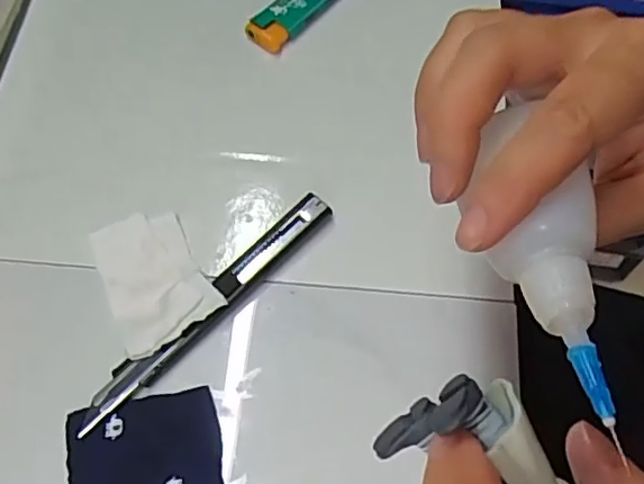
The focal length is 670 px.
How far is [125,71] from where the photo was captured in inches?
14.50

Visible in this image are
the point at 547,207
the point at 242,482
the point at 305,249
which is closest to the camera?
the point at 547,207

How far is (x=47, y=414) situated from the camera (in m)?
0.283

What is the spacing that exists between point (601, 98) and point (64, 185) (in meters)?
0.262

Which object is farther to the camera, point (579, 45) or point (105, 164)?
point (105, 164)

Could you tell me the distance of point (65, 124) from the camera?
35.5 cm

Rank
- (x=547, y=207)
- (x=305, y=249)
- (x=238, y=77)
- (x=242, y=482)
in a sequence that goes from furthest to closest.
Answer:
(x=238, y=77)
(x=305, y=249)
(x=242, y=482)
(x=547, y=207)

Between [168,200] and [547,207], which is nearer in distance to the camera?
[547,207]

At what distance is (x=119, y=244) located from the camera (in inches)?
12.32

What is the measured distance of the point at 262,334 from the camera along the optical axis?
11.67 inches

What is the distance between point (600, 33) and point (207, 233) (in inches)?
7.74

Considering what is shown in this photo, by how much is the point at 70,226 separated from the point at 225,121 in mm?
96

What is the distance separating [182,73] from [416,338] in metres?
0.196

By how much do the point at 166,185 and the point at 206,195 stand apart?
0.020 meters

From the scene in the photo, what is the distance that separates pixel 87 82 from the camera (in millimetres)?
367

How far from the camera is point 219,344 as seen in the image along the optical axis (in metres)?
0.291

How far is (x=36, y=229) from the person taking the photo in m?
0.322

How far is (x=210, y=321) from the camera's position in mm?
291

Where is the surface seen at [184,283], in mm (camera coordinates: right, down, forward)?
(-61, 18, 296)

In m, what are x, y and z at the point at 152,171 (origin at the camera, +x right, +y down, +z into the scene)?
(-0.086, -0.036, 0.338)

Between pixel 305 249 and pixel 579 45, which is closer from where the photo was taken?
pixel 579 45

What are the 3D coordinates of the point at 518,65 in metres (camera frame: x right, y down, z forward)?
(0.053, -0.047, 0.179)

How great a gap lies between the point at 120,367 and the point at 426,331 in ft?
0.441
